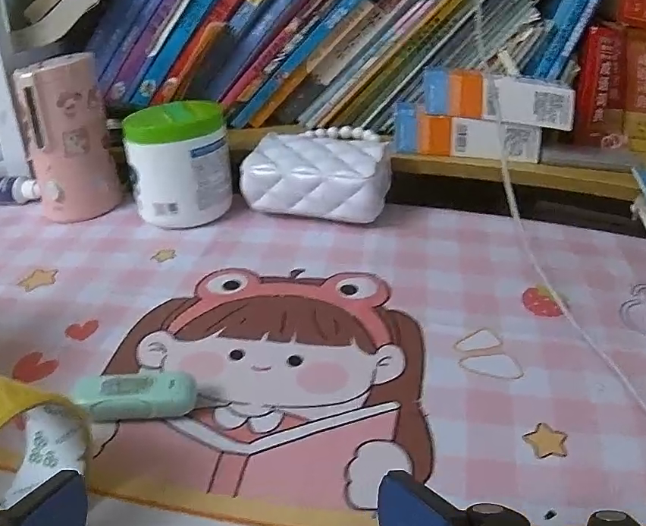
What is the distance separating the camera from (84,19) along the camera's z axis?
60.9 centimetres

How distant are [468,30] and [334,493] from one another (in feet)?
1.535

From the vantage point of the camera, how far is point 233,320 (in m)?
0.381

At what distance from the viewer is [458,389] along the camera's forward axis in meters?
0.321

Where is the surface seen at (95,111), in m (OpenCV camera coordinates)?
(-0.216, -0.154, 0.510)

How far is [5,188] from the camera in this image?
22.93 inches

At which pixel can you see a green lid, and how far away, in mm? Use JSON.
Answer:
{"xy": [174, 124], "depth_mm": 463}

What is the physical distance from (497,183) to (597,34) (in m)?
0.195

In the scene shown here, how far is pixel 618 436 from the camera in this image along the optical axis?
11.13 inches

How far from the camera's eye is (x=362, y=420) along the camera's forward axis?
0.299m

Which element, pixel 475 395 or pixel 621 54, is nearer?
pixel 475 395

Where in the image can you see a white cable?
(585, 337)

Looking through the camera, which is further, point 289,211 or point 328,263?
point 289,211

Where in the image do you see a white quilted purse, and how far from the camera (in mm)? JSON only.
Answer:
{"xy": [315, 174], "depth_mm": 474}

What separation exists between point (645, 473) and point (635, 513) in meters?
0.030

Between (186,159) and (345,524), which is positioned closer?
(345,524)

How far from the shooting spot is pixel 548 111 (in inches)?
19.72

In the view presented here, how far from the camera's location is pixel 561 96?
49.2 centimetres

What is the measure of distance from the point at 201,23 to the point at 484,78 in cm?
30.8

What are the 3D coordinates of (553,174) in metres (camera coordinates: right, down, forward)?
(0.227, -0.091, 0.521)

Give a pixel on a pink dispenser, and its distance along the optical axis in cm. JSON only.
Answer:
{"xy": [67, 140], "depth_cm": 49.6}
